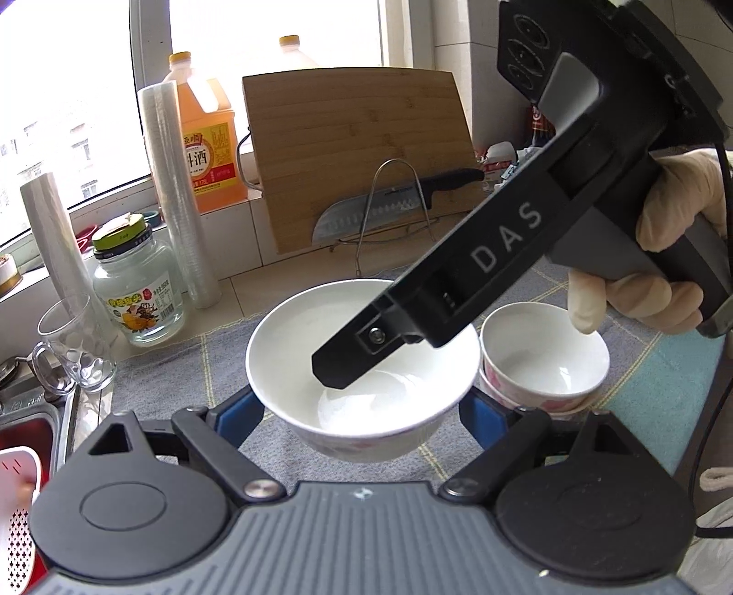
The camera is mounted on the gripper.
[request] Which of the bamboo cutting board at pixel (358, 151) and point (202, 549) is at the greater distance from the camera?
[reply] bamboo cutting board at pixel (358, 151)
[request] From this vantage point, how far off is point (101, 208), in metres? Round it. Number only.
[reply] 0.43
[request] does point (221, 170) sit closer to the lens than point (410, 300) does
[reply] no
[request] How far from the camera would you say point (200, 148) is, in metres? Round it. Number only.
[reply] 0.39
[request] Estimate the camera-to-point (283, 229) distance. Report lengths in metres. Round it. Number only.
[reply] 0.41
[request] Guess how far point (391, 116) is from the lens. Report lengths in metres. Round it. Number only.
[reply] 0.45
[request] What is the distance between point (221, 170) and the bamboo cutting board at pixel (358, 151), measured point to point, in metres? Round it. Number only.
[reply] 0.19
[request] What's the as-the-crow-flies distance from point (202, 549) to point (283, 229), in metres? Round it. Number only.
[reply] 0.40
